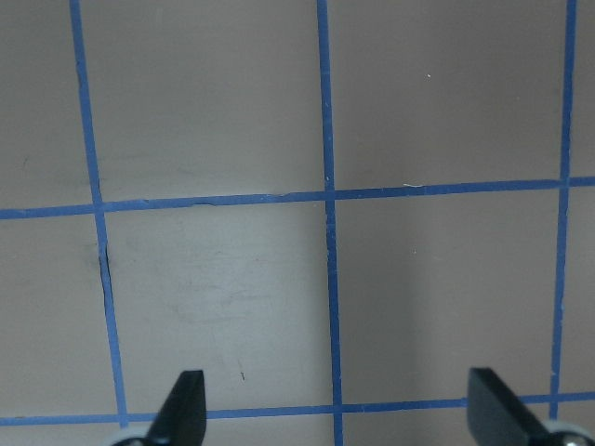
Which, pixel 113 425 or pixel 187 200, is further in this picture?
pixel 113 425

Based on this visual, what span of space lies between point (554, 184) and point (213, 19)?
0.380 m

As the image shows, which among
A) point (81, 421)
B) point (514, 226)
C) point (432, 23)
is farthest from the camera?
point (81, 421)

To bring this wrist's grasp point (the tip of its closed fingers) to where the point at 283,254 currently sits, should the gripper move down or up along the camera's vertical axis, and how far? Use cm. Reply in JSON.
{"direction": "up", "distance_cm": 2.5}

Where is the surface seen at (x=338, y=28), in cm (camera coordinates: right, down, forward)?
(3.6, -18.9, 41.9)

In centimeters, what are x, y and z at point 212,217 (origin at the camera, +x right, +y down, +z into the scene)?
(-9.3, -0.4, 44.8)

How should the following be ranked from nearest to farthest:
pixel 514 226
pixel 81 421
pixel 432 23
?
pixel 432 23 → pixel 514 226 → pixel 81 421

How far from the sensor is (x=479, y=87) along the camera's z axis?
0.426 meters

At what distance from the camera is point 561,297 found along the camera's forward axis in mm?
458

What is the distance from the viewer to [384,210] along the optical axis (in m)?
0.445

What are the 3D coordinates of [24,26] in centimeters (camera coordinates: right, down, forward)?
(-27.2, -19.3, 42.0)

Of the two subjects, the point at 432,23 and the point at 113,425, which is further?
the point at 113,425

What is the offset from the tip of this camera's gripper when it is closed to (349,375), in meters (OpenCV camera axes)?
(0.040, 0.111, 0.313)

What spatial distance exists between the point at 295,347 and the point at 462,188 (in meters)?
0.244

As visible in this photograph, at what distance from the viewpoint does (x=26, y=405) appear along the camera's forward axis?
1.578 feet

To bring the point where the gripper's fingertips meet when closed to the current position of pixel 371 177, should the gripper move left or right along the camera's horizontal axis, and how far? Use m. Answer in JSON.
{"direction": "right", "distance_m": 0.059}

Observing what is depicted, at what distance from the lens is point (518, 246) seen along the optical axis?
45.0 cm

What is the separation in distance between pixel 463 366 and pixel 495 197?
0.615 ft

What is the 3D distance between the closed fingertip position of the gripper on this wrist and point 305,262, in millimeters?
294

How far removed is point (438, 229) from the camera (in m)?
0.448

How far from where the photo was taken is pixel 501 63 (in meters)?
0.422

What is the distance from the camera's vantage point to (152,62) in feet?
1.392

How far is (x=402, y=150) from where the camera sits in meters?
0.436

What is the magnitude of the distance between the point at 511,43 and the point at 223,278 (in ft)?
1.228

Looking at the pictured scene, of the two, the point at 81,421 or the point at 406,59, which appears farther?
the point at 81,421

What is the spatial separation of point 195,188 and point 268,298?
13.9 centimetres
